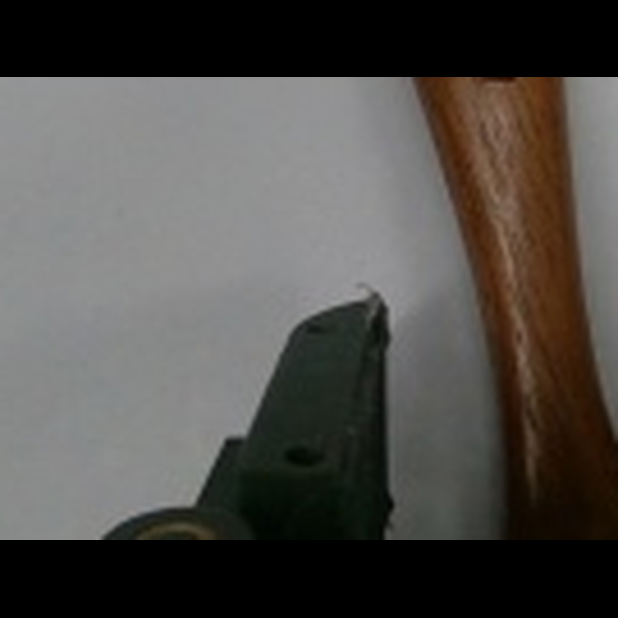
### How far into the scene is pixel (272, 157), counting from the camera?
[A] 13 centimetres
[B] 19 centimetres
A

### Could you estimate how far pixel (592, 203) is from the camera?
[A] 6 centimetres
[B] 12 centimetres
B

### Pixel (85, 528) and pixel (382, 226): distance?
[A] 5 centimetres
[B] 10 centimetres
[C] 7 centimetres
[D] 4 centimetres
A

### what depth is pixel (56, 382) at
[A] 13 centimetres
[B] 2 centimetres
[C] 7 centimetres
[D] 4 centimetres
A

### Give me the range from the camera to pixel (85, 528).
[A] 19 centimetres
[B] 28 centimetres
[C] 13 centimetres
C

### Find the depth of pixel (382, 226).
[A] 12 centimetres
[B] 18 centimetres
A

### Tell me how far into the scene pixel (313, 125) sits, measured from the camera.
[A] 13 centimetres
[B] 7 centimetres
A

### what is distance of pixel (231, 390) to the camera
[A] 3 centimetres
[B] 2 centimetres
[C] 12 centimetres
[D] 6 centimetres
C

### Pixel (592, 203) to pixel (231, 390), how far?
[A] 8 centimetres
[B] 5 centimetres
B

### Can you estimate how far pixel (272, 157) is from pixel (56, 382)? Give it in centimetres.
4 centimetres

